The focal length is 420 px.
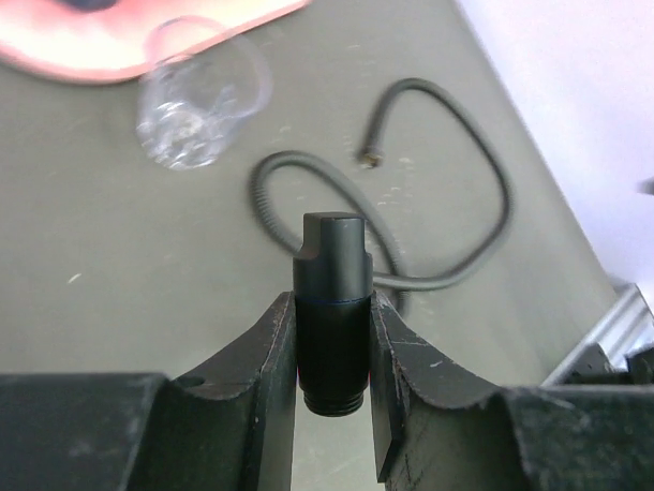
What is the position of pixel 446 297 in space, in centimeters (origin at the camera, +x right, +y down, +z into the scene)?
(13.3, 5.8, 46.3)

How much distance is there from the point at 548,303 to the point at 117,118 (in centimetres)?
55.1

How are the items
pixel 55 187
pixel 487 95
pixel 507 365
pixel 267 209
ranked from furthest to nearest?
pixel 487 95 → pixel 507 365 → pixel 267 209 → pixel 55 187

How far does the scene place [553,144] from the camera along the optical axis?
0.713 m

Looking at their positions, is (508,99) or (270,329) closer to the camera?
(270,329)

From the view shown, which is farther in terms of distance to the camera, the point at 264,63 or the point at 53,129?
the point at 264,63

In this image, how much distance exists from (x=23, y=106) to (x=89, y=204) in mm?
86

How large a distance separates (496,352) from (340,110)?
32.9 cm

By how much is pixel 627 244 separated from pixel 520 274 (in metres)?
0.276

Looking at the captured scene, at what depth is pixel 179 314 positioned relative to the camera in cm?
31.1

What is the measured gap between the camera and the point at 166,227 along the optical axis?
1.080 feet

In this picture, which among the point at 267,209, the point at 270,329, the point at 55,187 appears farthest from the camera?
the point at 267,209

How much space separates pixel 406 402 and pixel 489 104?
2.275 feet

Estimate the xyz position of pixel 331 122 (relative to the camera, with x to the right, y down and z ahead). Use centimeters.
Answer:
(0.5, -13.6, 46.5)

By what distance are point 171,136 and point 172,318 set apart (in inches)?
5.35

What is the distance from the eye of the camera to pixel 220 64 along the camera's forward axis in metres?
0.370

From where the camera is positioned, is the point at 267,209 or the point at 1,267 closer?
the point at 1,267

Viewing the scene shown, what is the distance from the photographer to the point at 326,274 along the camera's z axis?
0.405ft

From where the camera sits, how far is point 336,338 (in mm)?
128

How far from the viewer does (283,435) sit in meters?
0.103

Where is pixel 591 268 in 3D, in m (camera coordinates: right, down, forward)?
(0.420, 0.037, 0.656)

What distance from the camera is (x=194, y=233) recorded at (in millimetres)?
339

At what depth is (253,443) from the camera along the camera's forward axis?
7.0 cm
